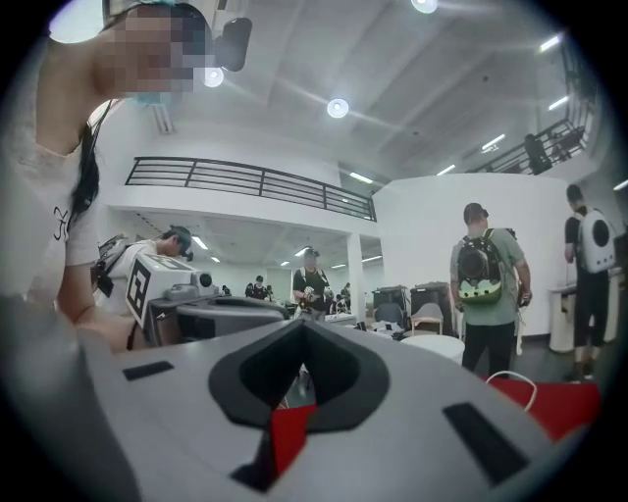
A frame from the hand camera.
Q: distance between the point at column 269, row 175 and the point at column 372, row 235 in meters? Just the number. 2.69
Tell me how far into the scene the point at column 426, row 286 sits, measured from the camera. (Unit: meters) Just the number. 1.55
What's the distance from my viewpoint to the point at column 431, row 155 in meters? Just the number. 3.51
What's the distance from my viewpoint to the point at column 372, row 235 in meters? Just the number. 3.26
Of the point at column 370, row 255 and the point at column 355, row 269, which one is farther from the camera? point at column 370, row 255
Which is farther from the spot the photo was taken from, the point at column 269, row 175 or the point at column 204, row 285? point at column 269, row 175
